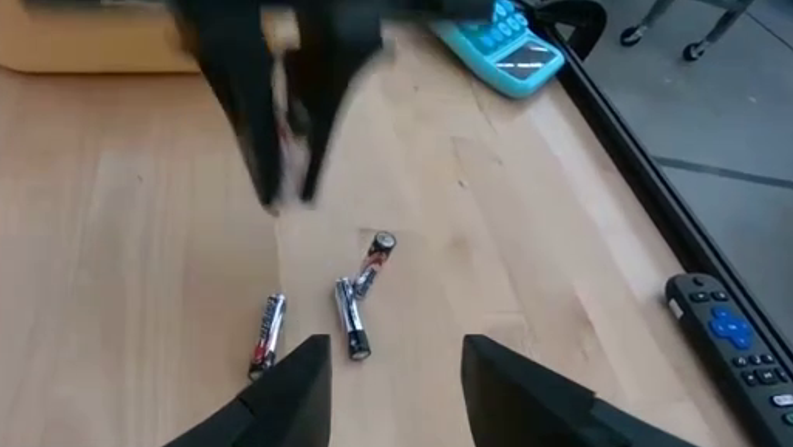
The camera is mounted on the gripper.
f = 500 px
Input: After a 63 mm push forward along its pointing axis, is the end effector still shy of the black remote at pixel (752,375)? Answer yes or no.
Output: Yes
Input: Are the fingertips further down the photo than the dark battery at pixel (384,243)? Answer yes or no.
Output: Yes
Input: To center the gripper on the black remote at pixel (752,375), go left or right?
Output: Right
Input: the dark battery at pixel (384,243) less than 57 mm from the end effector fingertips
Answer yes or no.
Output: No
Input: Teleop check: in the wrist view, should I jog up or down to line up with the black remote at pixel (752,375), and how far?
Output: 99 mm down
